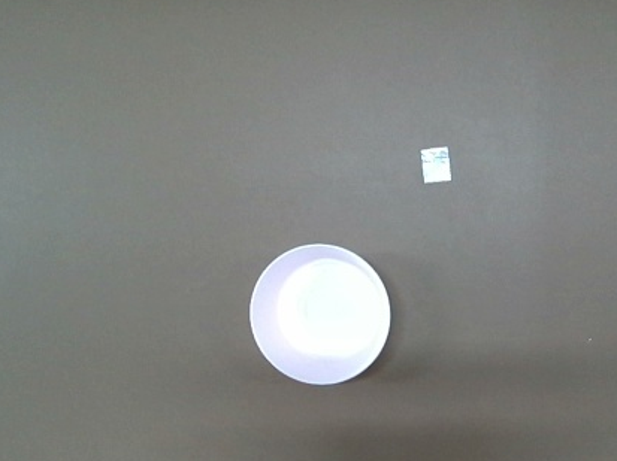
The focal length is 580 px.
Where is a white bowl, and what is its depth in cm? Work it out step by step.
Location: (320, 311)
Edges: (319, 245), (319, 384)
Apparent size = 384 - 245 = 139 px
Actual size ≈ 12.1 cm
Depth = focal length * actual size / apparent size = 580 * 12.1 / 139 = 50.5 cm
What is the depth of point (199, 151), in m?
0.527
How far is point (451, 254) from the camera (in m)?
0.523
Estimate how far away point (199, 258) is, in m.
0.537
